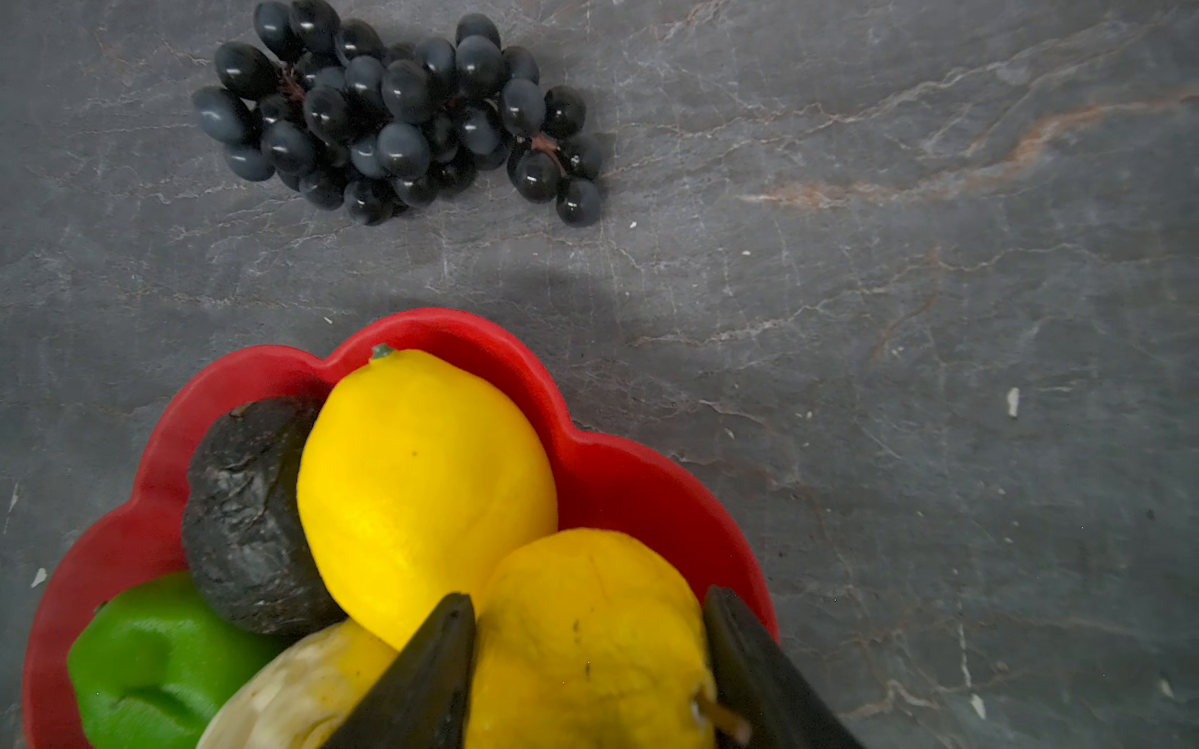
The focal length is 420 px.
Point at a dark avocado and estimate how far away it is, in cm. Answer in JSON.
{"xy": [256, 575], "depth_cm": 12.2}
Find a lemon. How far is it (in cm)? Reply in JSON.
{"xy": [426, 479], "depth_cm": 10.1}
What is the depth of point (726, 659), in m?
0.078
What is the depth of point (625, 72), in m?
0.189
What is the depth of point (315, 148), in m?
0.170
